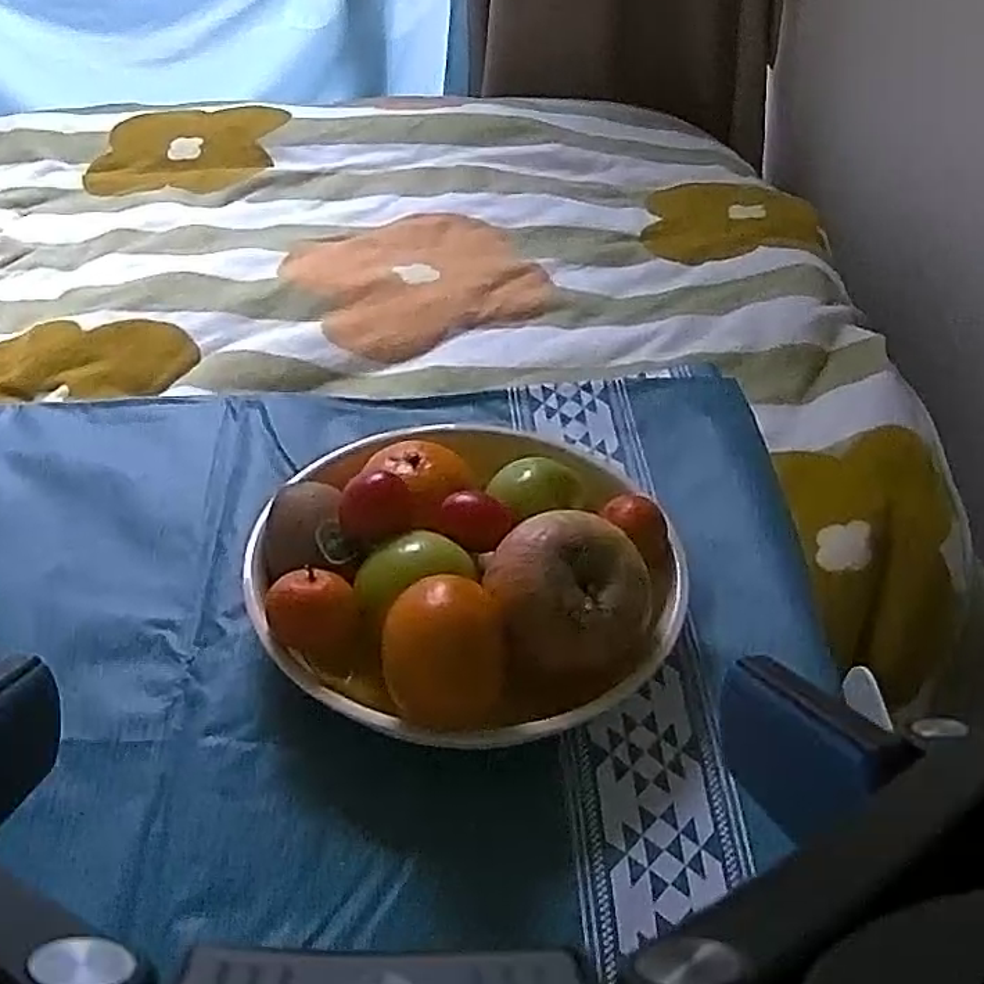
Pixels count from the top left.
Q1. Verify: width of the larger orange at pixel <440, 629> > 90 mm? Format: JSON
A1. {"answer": false}

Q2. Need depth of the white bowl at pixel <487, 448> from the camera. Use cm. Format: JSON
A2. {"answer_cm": 53.5}

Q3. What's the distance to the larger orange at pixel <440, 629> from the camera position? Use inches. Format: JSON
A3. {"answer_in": 15.2}

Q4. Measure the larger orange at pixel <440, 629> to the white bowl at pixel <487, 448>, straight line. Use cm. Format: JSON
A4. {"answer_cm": 16.6}

